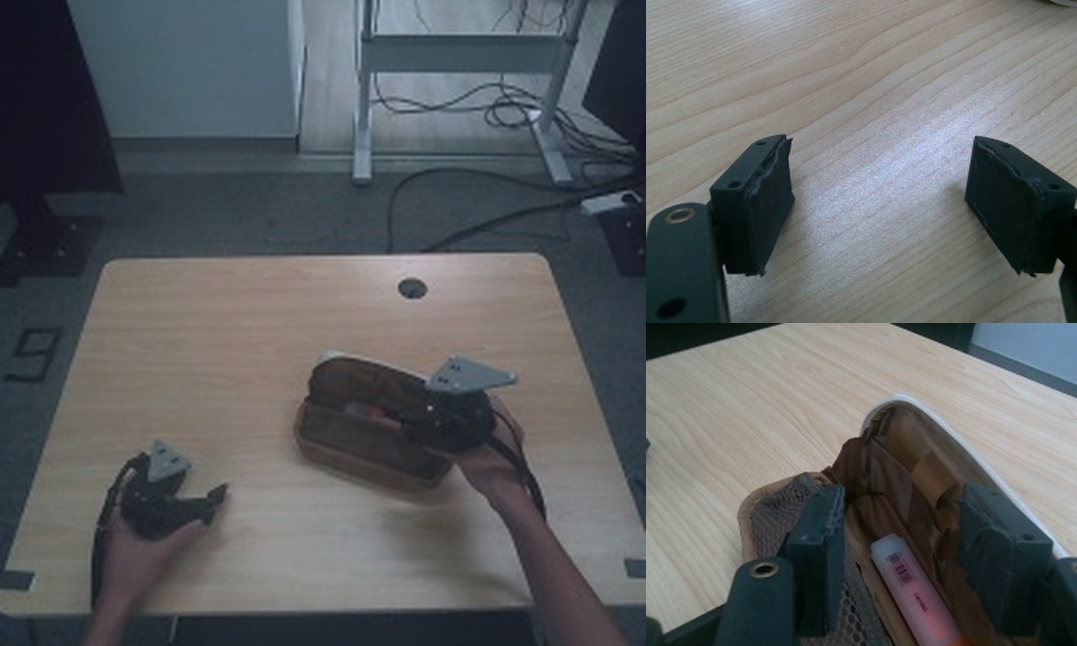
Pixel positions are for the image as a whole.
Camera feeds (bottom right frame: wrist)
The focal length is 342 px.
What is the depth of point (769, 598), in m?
0.060
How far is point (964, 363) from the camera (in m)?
0.469
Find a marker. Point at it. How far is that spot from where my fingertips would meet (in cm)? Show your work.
Where the fingertips would meet: pixel (901, 511), depth ~ 11.2 cm
Marker: pixel (927, 605), depth ~ 19.8 cm
Ahead = object depth - fingertip depth = 19.8 - 11.2 = 8.6 cm
Right of the fingertips ~ 2.2 cm
Down from the fingertips ~ 6.0 cm
Straight-line distance = sqrt(ahead**2 + right**2 + down**2) = sqrt(8.6**2 + 2.2**2 + 6.0**2) = 10.7 cm
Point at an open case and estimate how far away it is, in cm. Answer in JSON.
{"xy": [912, 464], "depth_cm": 19.4}
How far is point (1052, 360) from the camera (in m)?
1.547
